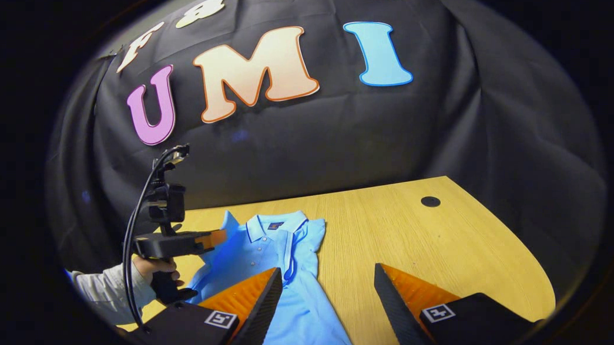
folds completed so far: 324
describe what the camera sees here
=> A light blue collared shirt lies on a wooden table between open gripper jaws, with a hand holding another gripper on the left and big colored letters on a black cloth backdrop.
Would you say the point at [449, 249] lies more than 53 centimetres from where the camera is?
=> no
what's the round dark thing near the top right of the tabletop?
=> It looks like a round black cable hole or cap in the tabletop.
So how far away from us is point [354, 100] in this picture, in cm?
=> 48.7 centimetres
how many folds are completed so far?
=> 324 folds have been completed so far.
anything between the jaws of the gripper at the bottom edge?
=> nothing gripped, jaws open
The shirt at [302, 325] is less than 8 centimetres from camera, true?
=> no
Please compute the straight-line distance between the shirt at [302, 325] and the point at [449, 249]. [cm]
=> 31.2 centimetres
